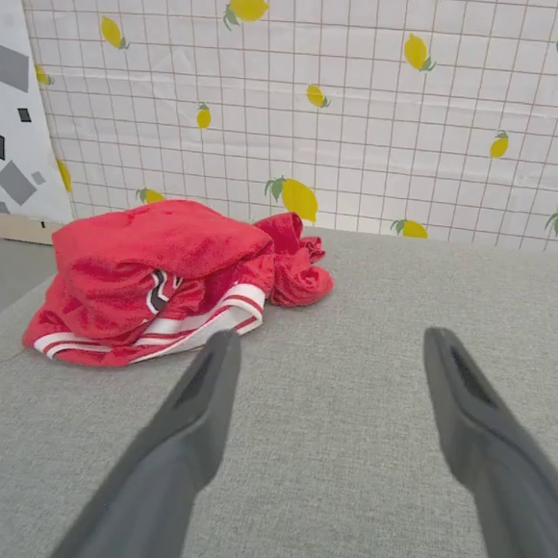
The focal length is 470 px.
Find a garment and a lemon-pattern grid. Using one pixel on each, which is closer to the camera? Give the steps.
Garment: pixel (170, 277), depth ≈ 28.4 cm
Lemon-pattern grid: pixel (418, 109), depth ≈ 86.6 cm
Compare the depths: 28.4 < 86.6
Closer: garment
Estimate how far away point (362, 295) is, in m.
0.37
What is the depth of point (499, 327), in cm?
33.5
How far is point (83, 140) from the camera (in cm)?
102.2
